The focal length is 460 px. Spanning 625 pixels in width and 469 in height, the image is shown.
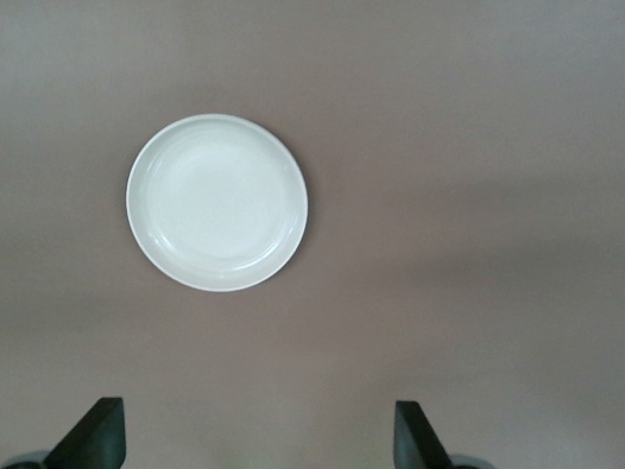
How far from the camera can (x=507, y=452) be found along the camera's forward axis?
0.635 m

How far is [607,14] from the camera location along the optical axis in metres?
0.484

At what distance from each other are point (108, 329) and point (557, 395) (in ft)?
1.936

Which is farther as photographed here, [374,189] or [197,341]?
[197,341]

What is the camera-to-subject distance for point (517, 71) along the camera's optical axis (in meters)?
0.497

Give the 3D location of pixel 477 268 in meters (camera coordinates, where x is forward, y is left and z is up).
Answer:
(0.558, -0.197, -0.042)

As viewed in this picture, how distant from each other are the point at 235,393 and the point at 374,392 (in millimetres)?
183

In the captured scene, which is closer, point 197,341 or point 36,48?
point 36,48

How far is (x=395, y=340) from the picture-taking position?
1.905 feet

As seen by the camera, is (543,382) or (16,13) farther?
(543,382)

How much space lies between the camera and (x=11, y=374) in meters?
0.578

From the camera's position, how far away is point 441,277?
55.9 centimetres

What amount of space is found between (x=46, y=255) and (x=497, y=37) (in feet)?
1.841

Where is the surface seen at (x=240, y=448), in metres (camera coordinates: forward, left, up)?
(0.621, 0.099, -0.295)

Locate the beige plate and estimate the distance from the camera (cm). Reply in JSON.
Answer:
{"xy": [218, 202], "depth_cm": 51.8}

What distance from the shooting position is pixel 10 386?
583 millimetres

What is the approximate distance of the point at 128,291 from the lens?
1.809ft

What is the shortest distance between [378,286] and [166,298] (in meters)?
0.258
